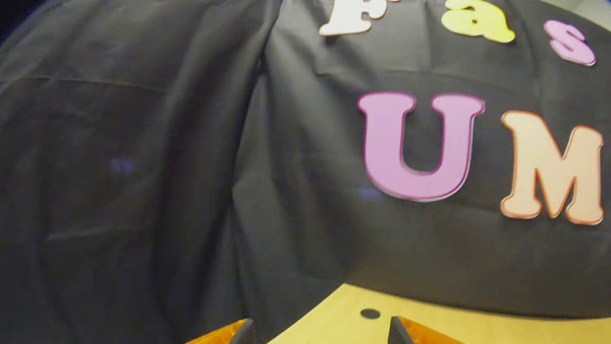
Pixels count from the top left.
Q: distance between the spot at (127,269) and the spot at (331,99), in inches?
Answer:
Best guess: 28.7 inches.
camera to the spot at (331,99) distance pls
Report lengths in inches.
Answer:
27.0 inches or so.
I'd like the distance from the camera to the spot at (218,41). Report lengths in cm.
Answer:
67.2 centimetres or so.
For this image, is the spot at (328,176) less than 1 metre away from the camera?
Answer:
yes
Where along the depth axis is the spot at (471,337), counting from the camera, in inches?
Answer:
Somewhere near 14.8 inches.
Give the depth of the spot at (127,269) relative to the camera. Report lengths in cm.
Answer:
49.4 centimetres.
